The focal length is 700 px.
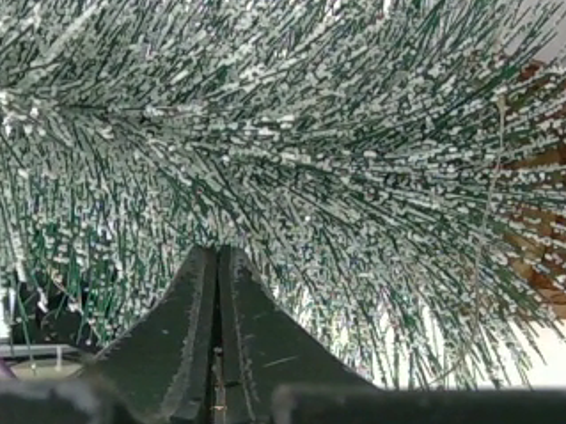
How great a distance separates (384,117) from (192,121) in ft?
0.153

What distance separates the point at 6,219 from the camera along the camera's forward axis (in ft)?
0.525

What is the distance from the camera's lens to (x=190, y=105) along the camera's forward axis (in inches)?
6.37

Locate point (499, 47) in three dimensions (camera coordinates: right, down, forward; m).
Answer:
(0.055, -0.042, 0.179)

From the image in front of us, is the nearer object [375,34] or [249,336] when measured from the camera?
[249,336]

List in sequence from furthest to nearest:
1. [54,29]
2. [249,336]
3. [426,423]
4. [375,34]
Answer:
[375,34], [54,29], [249,336], [426,423]

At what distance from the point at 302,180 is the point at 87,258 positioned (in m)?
0.056

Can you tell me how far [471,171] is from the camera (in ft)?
0.576

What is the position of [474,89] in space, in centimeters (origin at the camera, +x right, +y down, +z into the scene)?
(4.7, -3.1, 17.6)

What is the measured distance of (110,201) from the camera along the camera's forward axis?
0.166 meters

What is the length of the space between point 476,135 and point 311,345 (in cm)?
10.1

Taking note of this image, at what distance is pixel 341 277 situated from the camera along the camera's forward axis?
0.592ft

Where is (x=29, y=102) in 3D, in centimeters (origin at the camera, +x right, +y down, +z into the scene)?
(-5.8, -2.5, 15.5)

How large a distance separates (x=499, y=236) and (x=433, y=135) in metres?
0.032

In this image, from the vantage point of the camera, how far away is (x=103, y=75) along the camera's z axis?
157 mm

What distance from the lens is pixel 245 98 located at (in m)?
0.164

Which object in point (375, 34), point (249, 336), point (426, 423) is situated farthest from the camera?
point (375, 34)

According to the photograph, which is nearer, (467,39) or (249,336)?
(249,336)

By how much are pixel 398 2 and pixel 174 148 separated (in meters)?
0.069

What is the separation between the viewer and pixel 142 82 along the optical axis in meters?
0.159

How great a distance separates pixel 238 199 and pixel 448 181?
0.170 ft

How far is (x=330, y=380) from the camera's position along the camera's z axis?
0.080 meters
